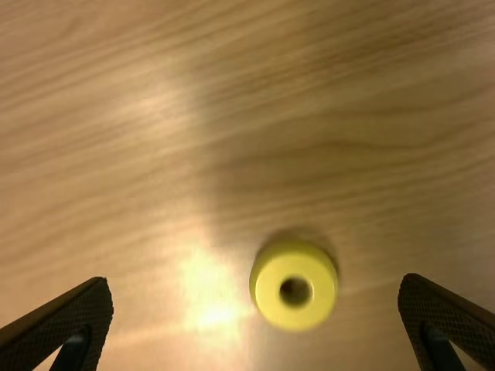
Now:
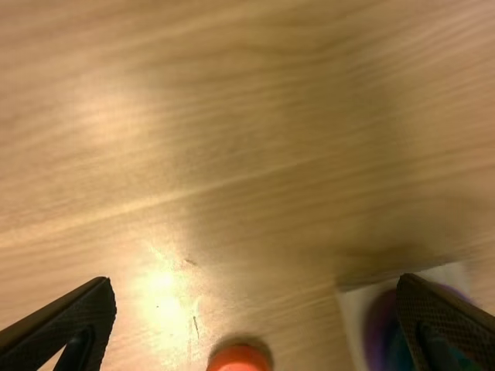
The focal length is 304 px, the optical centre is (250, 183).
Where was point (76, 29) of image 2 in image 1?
[141, 128]
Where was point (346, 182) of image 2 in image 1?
hidden
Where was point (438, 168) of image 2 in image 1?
out of view
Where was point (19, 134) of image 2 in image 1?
[87, 243]
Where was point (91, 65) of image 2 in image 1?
[157, 168]
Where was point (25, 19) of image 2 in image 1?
[89, 120]
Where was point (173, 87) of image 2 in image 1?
[248, 193]
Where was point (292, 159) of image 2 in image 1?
[386, 275]
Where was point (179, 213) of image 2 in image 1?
[254, 331]
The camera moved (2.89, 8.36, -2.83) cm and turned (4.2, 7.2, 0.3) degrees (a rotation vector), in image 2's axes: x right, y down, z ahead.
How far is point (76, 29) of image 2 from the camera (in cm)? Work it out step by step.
In image 1: (141, 128)
Lens distortion: small
Corrected for the turn = (141, 128) rotated by (-4.2, -7.2, -0.3) degrees = (97, 149)
Disparity in y = 149 - 29 = 120 px
Pixels from centre = 149 - 183 = -34 px
Depth = (focal length * move down - pixels from centre * move ahead) / disparity = (304 * 8.36 - (-34) * (-2.83)) / 120 = (2541.44 - 96.22) / 120 = 2445.22 / 120 = 20.4 cm
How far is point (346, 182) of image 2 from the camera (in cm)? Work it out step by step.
In image 1: hidden, so can't triangulate
Depth ~ 21.2 cm
